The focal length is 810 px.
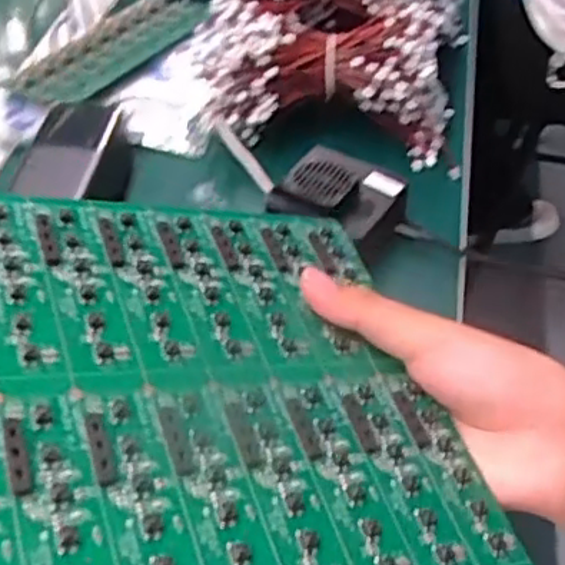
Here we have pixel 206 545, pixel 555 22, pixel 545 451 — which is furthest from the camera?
pixel 555 22

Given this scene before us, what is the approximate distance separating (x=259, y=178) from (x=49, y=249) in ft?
0.959

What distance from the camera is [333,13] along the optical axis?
650 mm

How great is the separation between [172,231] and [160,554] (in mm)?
131

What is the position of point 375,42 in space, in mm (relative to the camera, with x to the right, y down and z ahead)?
(69, -176, 597)

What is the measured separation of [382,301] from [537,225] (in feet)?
3.533

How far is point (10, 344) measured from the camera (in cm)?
24.2

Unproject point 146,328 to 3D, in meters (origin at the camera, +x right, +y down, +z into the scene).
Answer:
(-0.044, 0.015, 0.268)

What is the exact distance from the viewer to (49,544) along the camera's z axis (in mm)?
205

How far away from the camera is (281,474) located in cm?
24.6

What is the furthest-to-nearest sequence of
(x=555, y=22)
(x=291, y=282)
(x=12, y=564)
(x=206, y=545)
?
(x=555, y=22) → (x=291, y=282) → (x=206, y=545) → (x=12, y=564)

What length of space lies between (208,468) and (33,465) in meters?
0.049

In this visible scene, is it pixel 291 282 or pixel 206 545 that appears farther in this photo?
pixel 291 282

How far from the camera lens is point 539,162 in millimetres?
1476

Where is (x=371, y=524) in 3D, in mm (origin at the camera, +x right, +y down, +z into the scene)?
(27, 74, 245)

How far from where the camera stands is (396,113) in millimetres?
607

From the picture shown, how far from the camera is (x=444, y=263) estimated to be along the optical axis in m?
0.538

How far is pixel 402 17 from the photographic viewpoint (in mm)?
589

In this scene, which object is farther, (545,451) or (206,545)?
(545,451)

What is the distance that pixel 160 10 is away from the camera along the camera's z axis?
716mm

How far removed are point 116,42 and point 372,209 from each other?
0.283 metres

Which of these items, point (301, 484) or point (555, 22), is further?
point (555, 22)

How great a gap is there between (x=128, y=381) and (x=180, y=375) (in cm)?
1.8
